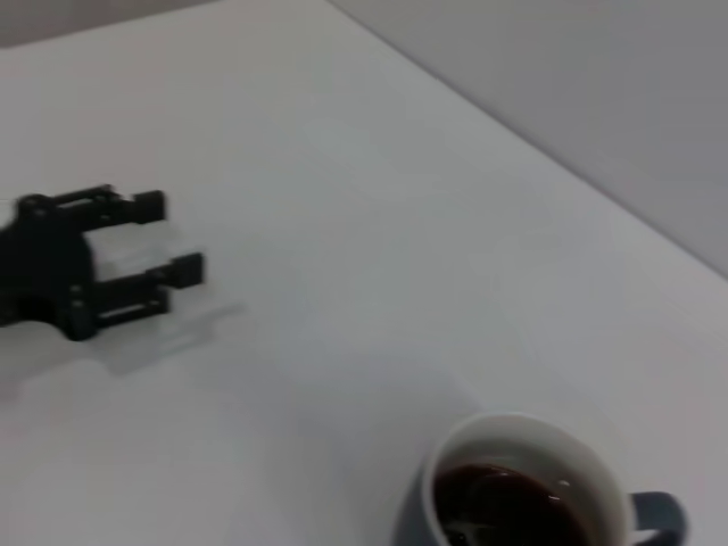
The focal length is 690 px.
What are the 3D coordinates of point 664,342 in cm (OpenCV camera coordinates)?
(18.4, 4.3, 43.6)

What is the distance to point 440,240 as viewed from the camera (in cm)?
48.2

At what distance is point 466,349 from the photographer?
0.417 m

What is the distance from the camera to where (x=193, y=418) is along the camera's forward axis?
37.0cm

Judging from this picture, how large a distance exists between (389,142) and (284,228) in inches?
5.20

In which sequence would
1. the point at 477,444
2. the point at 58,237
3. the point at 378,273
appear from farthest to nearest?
the point at 378,273, the point at 58,237, the point at 477,444

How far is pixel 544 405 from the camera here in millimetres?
394

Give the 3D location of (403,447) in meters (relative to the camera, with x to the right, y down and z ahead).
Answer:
(0.017, 0.092, 0.368)

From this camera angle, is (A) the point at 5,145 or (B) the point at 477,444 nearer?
(B) the point at 477,444

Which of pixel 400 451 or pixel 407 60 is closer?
pixel 400 451

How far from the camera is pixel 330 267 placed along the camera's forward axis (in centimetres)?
45.5

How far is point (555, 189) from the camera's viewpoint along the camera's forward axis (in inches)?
20.98

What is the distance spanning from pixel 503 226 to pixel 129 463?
29.3 centimetres

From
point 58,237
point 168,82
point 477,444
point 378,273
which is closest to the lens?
point 477,444

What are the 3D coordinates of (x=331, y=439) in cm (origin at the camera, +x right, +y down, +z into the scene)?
(-2.1, 8.8, 36.8)

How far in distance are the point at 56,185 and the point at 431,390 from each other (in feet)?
0.982

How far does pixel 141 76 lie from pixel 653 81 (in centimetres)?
40.5

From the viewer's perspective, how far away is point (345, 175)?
20.57 inches

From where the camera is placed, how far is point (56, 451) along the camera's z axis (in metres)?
0.351

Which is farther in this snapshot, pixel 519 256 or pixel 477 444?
pixel 519 256

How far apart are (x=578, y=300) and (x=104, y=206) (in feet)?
0.983

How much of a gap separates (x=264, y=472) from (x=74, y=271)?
0.464ft

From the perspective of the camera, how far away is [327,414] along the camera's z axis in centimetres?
37.8
